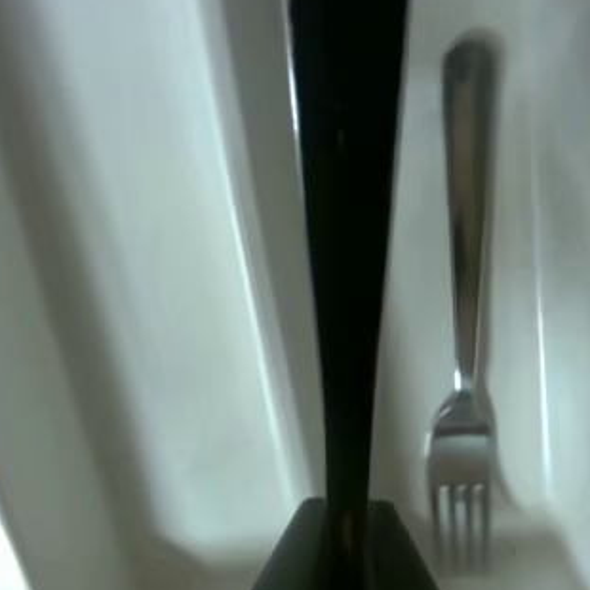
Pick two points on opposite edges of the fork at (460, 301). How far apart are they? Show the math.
Real span ≈ 20.2 cm
Edge pixels: (459, 571), (461, 39)
Span in the image = √((461 - 459)² + (571 - 39)²) = 532 px
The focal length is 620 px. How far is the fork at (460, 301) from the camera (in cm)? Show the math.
Depth = focal length · real span / span in the image = 620 · 20.2 / 532 = 23.5 cm
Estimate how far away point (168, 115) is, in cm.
20.8
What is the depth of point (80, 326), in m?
0.229
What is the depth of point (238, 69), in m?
0.199
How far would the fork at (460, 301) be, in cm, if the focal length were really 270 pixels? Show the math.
Depth = focal length · real span / span in the image = 270 · 20.2 / 532 = 10.3 cm
